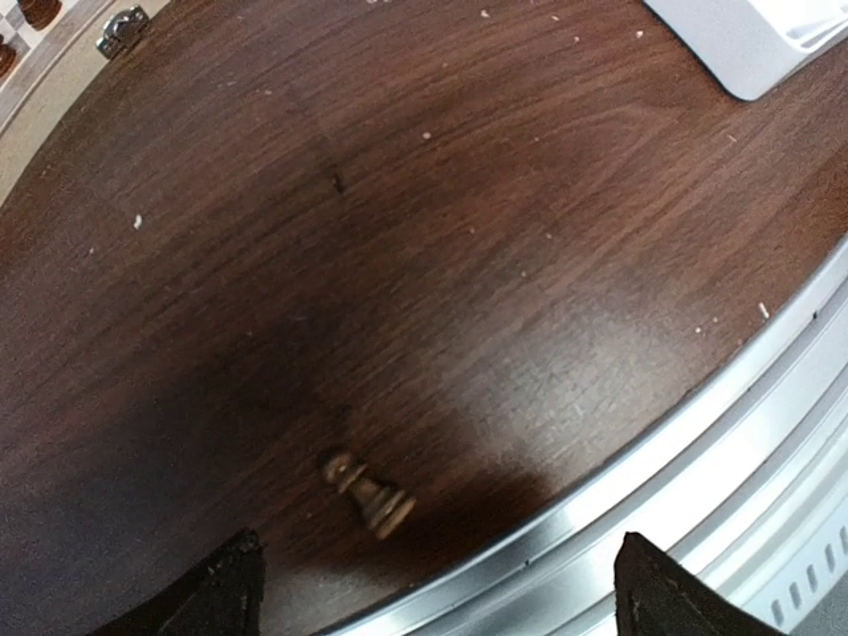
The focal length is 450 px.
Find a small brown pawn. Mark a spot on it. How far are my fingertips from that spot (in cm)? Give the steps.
Where the fingertips would meet: at (441, 562), depth ≈ 9.3 cm
Small brown pawn: at (384, 504), depth ≈ 12.7 cm
Forward = object depth − fingertip depth = 12.7 − 9.3 = 3.4 cm
Right of the fingertips ≈ -1.7 cm
Down from the fingertips ≈ -0.1 cm
Distance = √(forward² + right² + down²) = √(3.4² + (-1.7)² + (-0.1)²) = 3.8 cm
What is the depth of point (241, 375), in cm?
12.9
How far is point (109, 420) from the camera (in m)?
0.127
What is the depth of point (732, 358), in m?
0.132
